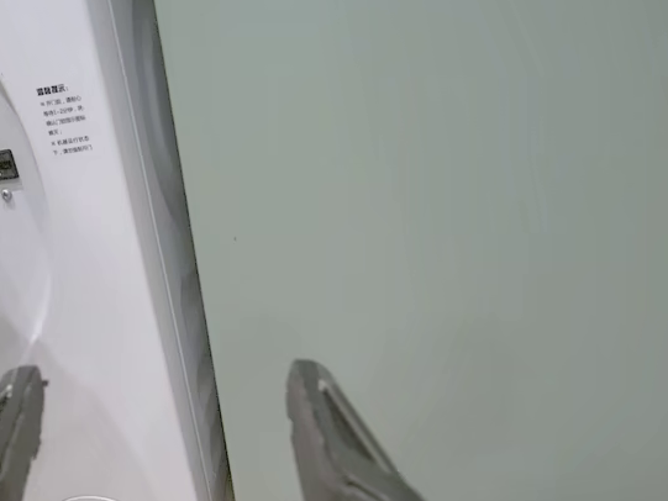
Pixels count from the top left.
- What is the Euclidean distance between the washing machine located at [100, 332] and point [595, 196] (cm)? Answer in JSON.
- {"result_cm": 37.1}
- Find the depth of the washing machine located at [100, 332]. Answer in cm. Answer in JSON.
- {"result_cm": 46.5}
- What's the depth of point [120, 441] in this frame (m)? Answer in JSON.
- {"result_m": 0.521}
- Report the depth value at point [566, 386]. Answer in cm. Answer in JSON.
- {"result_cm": 54.4}
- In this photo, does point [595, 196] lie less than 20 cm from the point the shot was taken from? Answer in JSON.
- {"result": false}
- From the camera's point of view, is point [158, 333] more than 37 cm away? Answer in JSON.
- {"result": true}
